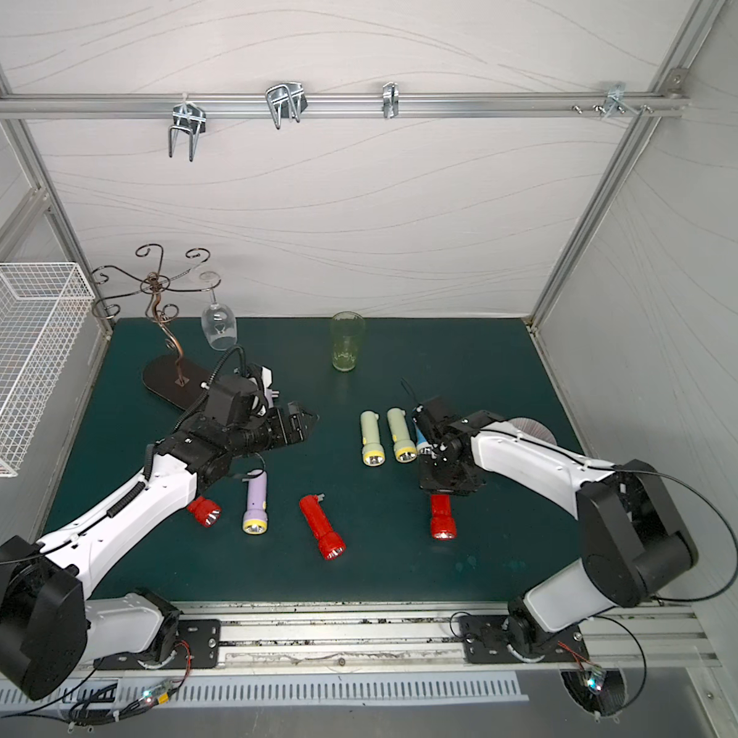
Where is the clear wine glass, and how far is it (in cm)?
(220, 321), 91.5 cm
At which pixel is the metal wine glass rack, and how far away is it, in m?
(154, 285), 0.859 m
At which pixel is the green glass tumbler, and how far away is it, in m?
(347, 328), 1.070 m
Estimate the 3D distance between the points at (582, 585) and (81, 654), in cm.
56.6
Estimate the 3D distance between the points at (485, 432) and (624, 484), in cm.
17.2
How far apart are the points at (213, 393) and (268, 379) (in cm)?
16.3
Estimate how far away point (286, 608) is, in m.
0.81
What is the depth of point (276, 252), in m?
1.11
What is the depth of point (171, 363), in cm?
102.5
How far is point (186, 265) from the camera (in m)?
0.91
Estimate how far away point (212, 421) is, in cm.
62.9
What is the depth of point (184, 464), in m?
0.57
